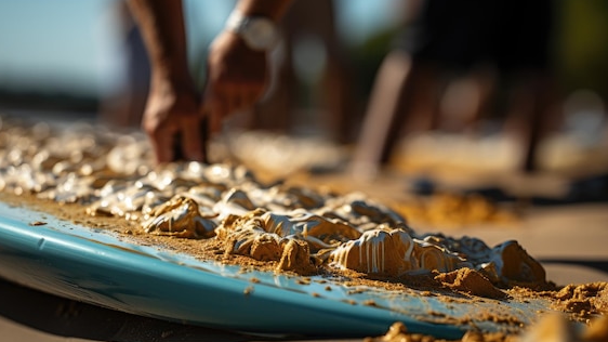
In terms of distance to the camera, between the spot at pixel x=36, y=252 and the wristwatch the larger belongs to the wristwatch.
The distance between the camera and the spot at pixel x=503, y=277 comes out to 961 millimetres.
Between the wristwatch at x=253, y=30 and the spot at pixel x=36, y=252, the distance is 389 millimetres.
The estimated distance from the spot at pixel x=503, y=277 to the spot at pixel x=216, y=113 is 401 millimetres.
The distance between the lens and the spot at pixel x=216, y=113 is 1202 millimetres.
The spot at pixel x=293, y=341 has a depth from the camera of 852 millimetres.
